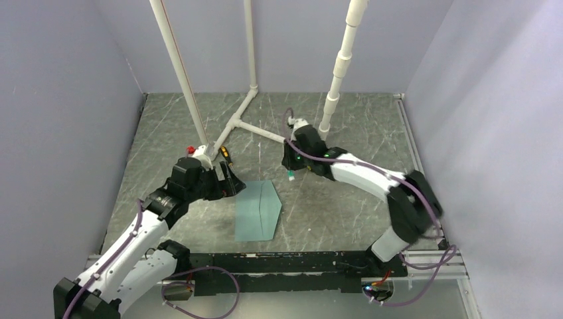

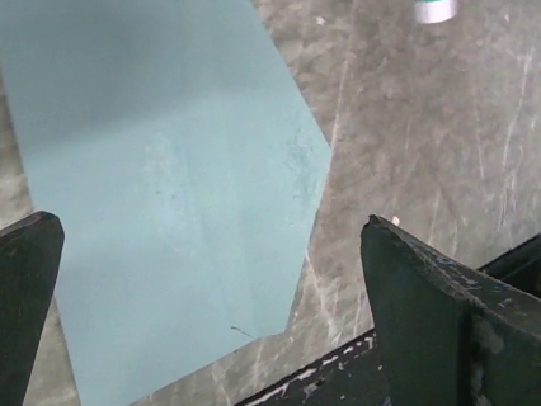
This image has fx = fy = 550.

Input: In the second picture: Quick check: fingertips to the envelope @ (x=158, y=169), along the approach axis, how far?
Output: 3.8 inches
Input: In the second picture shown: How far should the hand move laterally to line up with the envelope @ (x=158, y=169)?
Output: left by 1.3 inches
